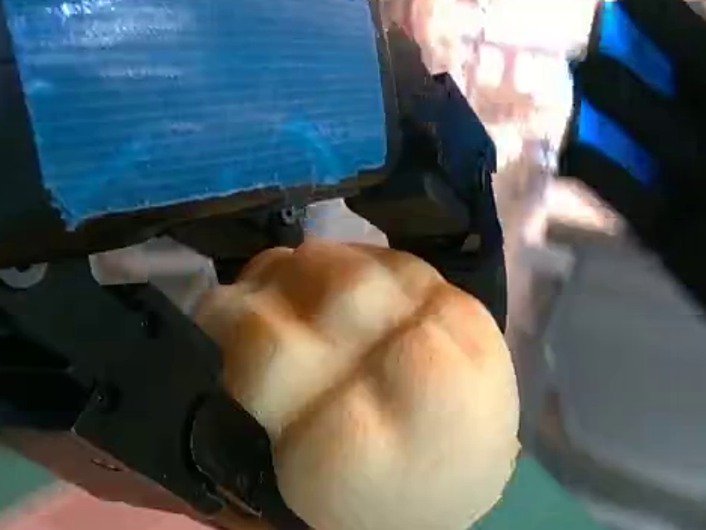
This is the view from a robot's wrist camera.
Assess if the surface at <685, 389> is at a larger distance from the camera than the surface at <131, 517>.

yes

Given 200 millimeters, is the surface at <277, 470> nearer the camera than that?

yes

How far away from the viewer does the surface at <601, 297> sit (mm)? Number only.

998

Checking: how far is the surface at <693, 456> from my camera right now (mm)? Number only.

993

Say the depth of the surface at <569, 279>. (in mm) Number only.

1009

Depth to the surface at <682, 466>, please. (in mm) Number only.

1007

